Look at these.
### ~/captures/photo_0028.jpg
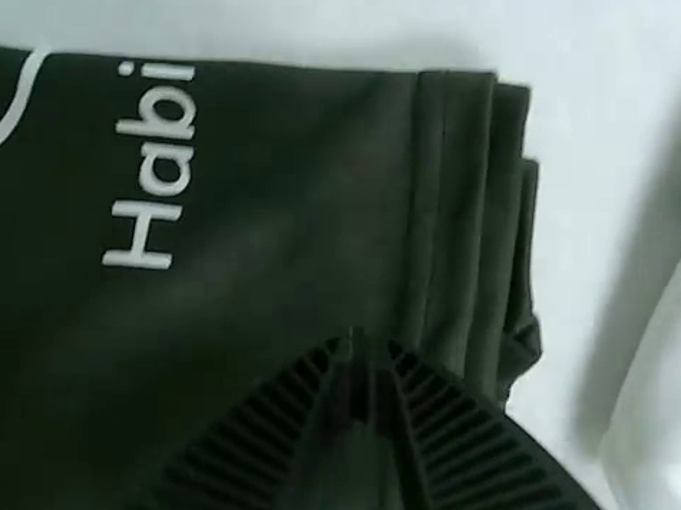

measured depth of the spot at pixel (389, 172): 0.166m
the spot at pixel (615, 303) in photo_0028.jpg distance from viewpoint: 0.178m
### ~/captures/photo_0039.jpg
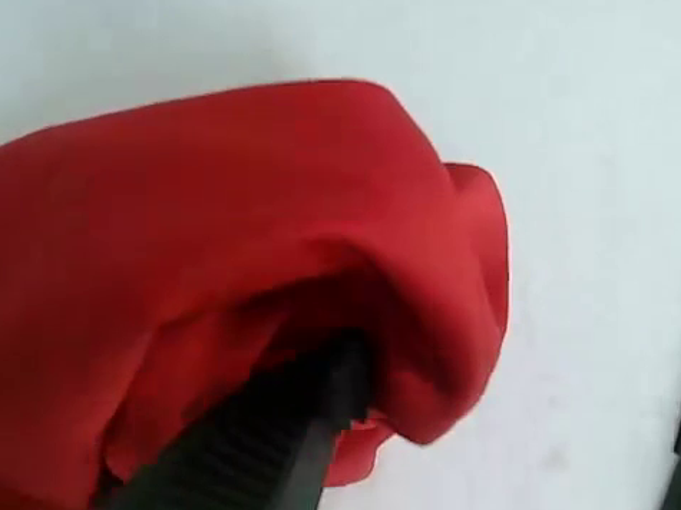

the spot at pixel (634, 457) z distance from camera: 0.195m
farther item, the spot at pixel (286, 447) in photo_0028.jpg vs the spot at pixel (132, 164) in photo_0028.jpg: the spot at pixel (132, 164) in photo_0028.jpg
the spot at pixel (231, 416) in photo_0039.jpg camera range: 0.106m
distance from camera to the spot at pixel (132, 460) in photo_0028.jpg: 0.171m
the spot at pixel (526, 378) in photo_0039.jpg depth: 0.200m
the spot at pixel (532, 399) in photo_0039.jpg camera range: 0.199m
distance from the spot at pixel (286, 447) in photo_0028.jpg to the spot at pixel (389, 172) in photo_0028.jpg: 0.086m
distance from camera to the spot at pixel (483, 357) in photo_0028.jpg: 0.167m
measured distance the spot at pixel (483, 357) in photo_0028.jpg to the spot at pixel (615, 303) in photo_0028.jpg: 0.045m
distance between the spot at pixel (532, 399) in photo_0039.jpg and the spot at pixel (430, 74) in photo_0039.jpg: 0.112m
